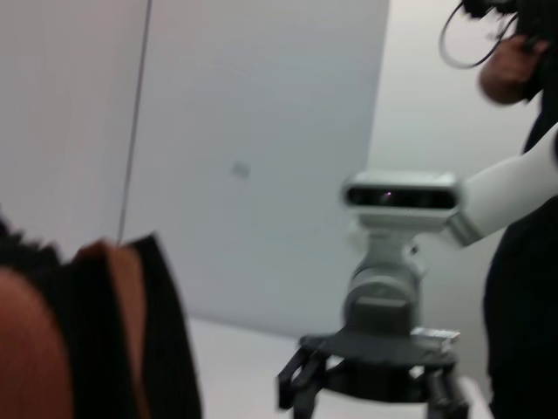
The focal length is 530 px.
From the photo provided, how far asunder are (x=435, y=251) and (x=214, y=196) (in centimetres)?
140.8

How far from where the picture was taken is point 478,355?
211.1cm

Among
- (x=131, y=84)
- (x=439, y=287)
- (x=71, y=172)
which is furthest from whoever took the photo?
(x=439, y=287)

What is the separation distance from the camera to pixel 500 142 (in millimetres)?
2255

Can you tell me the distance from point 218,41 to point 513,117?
175.6cm

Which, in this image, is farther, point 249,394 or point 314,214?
point 314,214

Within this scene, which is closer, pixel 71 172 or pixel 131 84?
pixel 71 172

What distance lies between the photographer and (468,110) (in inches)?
88.34

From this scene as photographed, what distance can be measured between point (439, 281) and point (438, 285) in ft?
0.059

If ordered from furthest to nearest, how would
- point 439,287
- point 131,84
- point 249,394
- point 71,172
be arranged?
point 439,287, point 131,84, point 71,172, point 249,394

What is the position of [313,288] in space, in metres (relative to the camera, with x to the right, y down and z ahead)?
(0.068, 0.130, 0.901)

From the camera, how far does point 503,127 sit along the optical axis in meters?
2.247

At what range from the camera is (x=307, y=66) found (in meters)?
0.865

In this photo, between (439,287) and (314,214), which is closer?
(314,214)

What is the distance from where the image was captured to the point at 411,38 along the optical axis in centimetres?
222.8

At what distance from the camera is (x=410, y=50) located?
2.235 meters

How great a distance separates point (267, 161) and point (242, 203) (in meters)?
0.084

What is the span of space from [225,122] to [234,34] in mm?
142

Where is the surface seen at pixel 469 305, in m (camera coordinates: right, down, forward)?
(0.775, 0.372, 2.115)

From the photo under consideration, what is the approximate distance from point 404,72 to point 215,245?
1618 mm

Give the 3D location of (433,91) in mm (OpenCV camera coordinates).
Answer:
(674, -507, 2246)

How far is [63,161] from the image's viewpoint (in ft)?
2.395

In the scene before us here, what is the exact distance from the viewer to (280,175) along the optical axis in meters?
0.888
